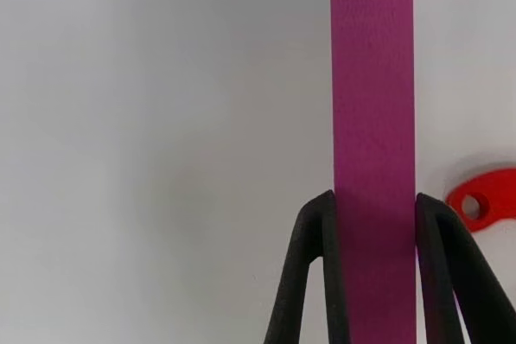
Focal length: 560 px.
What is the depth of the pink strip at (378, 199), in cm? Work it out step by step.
Actual size ≈ 1.7 cm
Edge pixels: (337, 200), (414, 199)
Apparent size = √((414 - 337)² + (200 - 199)²) = 77 px
Depth = focal length × actual size / apparent size = 560 × 1.7 / 77 = 12.4 cm
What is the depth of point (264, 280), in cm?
19.9
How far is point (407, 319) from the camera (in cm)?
12.9
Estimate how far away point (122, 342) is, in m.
0.20
